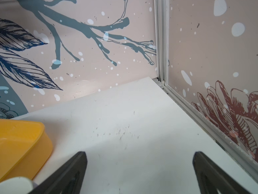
**Question:** distance left right from fingers to the storage box at (11, 144)?
(A) right 36 cm
(B) left 36 cm
**Answer:** (B) left 36 cm

**Question:** How far should the end effector advance along its axis to be level with the storage box at (11, 144)?
(A) 15 cm
(B) 50 cm
(C) 90 cm
(D) 28 cm
**Answer:** (A) 15 cm

